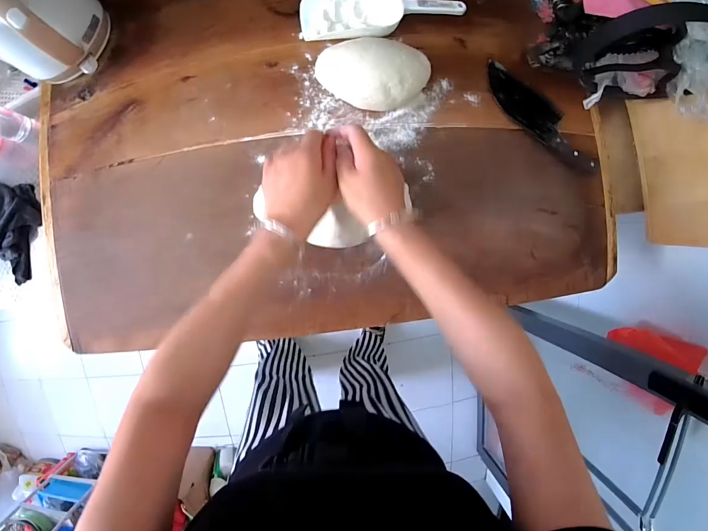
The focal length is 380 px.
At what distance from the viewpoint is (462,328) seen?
332mm

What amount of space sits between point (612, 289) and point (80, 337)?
4.385ft

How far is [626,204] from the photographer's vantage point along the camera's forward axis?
0.655 m

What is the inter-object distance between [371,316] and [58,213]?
20.11 inches

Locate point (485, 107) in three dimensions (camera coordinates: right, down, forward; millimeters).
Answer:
(211, -239, 519)

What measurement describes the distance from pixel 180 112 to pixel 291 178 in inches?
9.64

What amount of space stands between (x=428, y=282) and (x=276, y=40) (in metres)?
0.409

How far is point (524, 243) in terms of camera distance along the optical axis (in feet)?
1.783

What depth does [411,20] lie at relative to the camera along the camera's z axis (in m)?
0.503

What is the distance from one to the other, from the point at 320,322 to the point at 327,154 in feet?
0.785

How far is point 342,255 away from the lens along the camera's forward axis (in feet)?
1.649

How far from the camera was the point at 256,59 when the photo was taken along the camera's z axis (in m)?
0.474

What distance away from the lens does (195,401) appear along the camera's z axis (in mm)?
301

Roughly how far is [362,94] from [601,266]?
1.638 ft

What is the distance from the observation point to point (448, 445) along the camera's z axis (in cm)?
140.8

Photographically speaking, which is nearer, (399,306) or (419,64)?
(419,64)

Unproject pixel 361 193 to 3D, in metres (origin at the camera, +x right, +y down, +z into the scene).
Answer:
(0.009, -0.070, 0.364)

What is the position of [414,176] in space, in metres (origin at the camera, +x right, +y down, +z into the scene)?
(0.088, -0.124, 0.516)

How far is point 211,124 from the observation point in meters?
0.470
